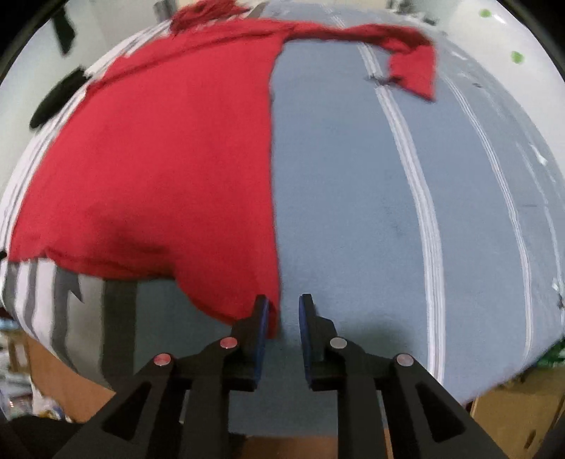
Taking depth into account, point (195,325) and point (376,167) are 19.1 cm apart.
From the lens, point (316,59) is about 22.8 cm away.
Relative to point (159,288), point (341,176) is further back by 2.7 cm.
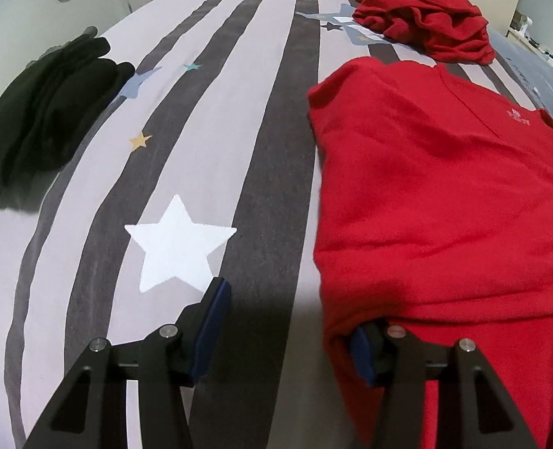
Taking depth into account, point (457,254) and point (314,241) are 7.8 cm apart.
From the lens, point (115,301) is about 12.0 cm away.
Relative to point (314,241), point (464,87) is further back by 4.5 cm.
